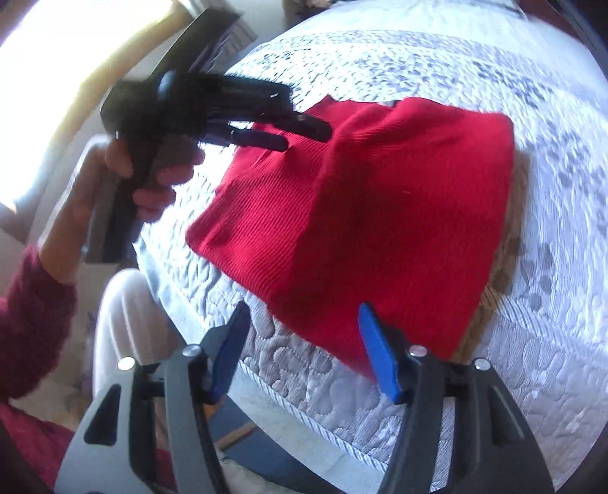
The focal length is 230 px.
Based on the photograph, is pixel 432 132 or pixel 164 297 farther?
pixel 164 297

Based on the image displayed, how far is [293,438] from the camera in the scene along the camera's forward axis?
0.532 feet

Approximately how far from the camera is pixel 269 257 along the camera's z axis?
0.202 m

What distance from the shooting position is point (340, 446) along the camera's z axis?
138 millimetres

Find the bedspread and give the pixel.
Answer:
(550, 342)

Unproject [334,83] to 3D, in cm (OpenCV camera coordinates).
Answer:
(5.4, -30.5, 34.6)

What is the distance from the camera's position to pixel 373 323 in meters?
0.101

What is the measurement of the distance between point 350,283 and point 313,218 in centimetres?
5.8

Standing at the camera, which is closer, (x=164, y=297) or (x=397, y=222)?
(x=397, y=222)

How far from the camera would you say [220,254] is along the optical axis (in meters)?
0.224

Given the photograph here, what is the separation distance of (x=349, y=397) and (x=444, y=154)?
213 millimetres

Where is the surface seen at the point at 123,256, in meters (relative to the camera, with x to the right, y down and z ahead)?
(-0.135, 0.005, 0.134)

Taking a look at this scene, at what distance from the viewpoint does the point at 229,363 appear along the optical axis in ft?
0.265

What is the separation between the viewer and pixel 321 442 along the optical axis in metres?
0.149

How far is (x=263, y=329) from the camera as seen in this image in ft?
0.655

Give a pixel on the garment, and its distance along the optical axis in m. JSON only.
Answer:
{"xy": [399, 212], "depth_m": 0.168}

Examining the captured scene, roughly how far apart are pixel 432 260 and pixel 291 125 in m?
0.140

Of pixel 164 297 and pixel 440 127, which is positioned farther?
pixel 164 297

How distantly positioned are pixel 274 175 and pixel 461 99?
0.997 feet
